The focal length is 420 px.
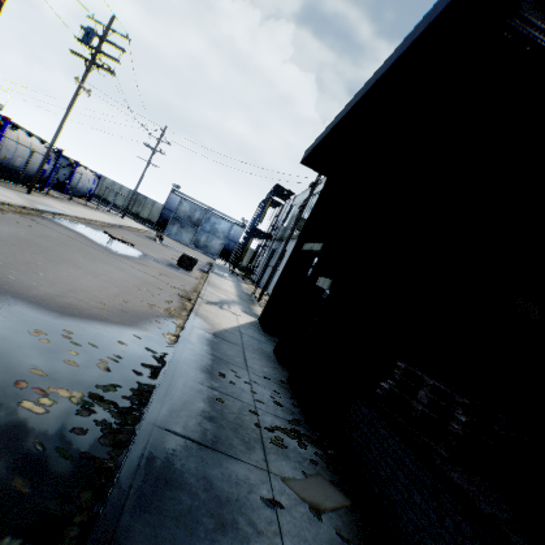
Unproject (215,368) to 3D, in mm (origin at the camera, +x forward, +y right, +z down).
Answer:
(7339, -1008, 1705)

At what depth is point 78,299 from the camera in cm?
827

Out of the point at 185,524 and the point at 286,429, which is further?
the point at 286,429

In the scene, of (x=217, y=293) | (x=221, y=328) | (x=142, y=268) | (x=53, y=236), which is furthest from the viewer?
(x=217, y=293)

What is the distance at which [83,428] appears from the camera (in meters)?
4.10

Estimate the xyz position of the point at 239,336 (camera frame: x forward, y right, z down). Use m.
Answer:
(11.28, -0.88, 1.74)

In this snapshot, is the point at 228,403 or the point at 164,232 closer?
the point at 228,403

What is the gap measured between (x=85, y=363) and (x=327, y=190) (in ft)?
36.4

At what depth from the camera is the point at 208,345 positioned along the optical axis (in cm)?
873

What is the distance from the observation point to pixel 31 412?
13.0 ft

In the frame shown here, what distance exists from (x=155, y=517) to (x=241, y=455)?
1.66 metres

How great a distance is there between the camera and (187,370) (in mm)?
6588

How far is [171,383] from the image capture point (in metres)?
5.73

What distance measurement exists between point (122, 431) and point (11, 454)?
1.18 meters

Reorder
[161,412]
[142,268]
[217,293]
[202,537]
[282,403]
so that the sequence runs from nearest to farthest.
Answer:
[202,537] < [161,412] < [282,403] < [142,268] < [217,293]

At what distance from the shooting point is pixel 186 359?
7.08 metres

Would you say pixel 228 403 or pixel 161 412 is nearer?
pixel 161 412

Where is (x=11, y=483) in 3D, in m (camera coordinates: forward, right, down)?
(3.01, -1.88, 1.52)

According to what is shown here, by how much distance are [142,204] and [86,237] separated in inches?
1686

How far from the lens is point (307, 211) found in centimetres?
3305

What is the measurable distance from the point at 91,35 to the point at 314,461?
22884mm

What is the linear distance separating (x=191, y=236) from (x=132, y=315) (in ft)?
169

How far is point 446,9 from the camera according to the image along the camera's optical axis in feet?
15.5
